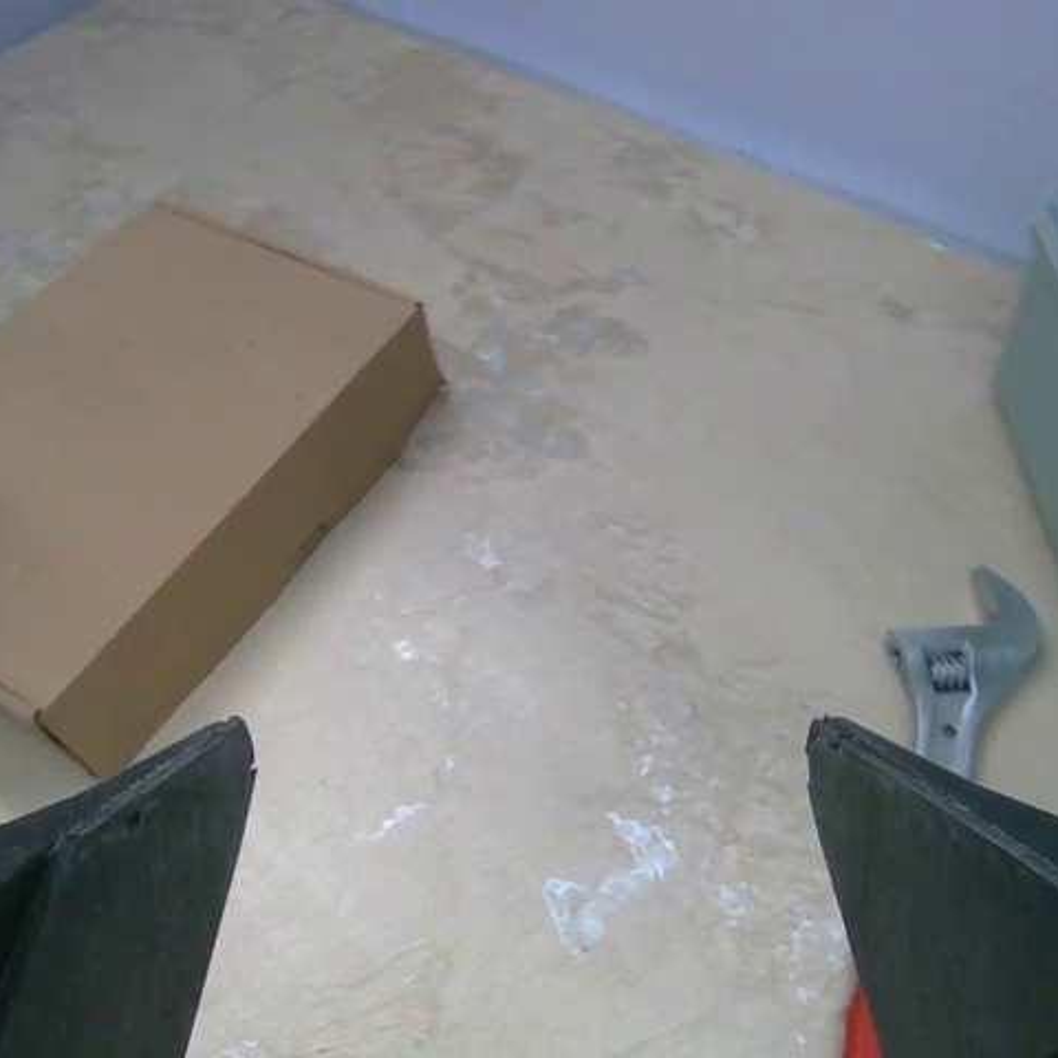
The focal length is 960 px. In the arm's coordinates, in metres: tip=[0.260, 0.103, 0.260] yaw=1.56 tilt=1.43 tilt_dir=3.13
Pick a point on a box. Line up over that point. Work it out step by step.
Box: at (67, 519)
Where the gripper would land: (555, 1001)
Error right in the image: about -0.206 m
Error up in the image: about 0.179 m
Image right, in the arm's axes = (cos(yaw), sin(yaw)) = (cos(1.56), sin(1.56)) = (0.011, 1.000)
Image up, in the arm's axes = (-sin(yaw), cos(yaw)) = (-1.000, 0.011)
Move = error right * image right + error up * image up = -0.206 * (0.011, 1.000) + 0.179 * (-1.000, 0.011) = (-0.181, -0.204) m
Target = tip + move = (0.260, 0.103) + (-0.181, -0.204) = (0.079, -0.101) m
Length of the move = sqrt((-0.181)^2 + (-0.204)^2) = 0.273 m
Lined up before the move (within 0.02 m)? 0.273 >= 0.02, so no
